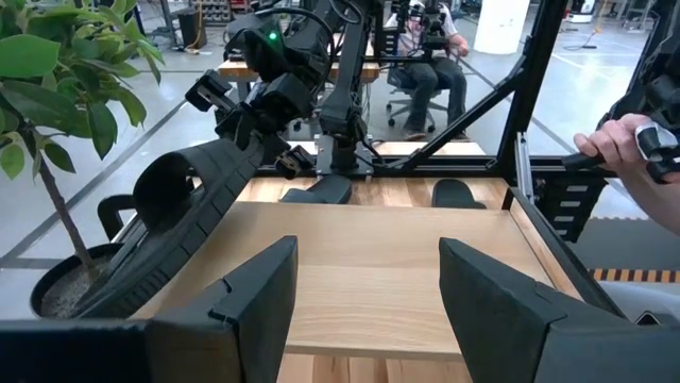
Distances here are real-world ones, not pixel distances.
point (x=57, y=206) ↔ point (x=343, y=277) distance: 0.30m
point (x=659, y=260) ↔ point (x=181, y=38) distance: 6.06m
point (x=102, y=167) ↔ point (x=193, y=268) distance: 2.77m
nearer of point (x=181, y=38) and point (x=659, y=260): point (x=659, y=260)
